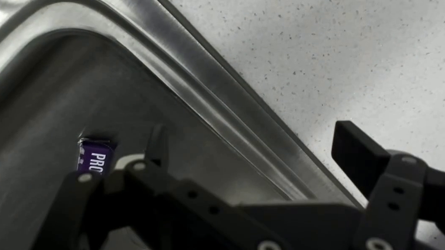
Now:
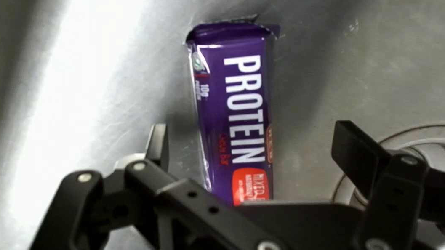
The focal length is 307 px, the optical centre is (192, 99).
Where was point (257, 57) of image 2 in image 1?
[104, 155]
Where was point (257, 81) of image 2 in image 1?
[102, 163]
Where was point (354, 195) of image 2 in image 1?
hidden
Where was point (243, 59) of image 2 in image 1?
[99, 154]
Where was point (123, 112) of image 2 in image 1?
[44, 158]
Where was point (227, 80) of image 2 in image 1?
[91, 160]
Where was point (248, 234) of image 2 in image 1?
on the gripper
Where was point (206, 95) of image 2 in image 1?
[81, 163]
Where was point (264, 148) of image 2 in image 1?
hidden
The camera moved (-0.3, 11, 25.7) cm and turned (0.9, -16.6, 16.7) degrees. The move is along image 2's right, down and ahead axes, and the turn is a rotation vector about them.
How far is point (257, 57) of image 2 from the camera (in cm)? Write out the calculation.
Same point in image 1: (104, 155)
Lens distortion: small
With the camera's turn undone = (104, 155) rotated by (-0.9, 16.6, -16.7) degrees = (214, 168)
Shift in y = 168 - 57 = 111 px
Pixels from centre = 168 - 99 = 69 px
Depth = (focal length × move down - pixels from centre × move ahead) / shift = (307 × 11 - 69 × 25.7) / 111 = (3377 - 1773.3) / 111 = 1603.7 / 111 = 14.4 cm
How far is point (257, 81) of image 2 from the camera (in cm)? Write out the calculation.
Same point in image 1: (102, 163)
Lens distortion: small
With the camera's turn undone = (102, 163) rotated by (-0.9, 16.6, -16.7) degrees = (214, 176)
Shift in y = 176 - 81 = 95 px
Pixels from centre = 176 - 99 = 77 px
Depth = (focal length × move down - pixels from centre × move ahead) / shift = (307 × 11 - 77 × 25.7) / 95 = (3377 - 1978.9) / 95 = 1398.1 / 95 = 14.7 cm
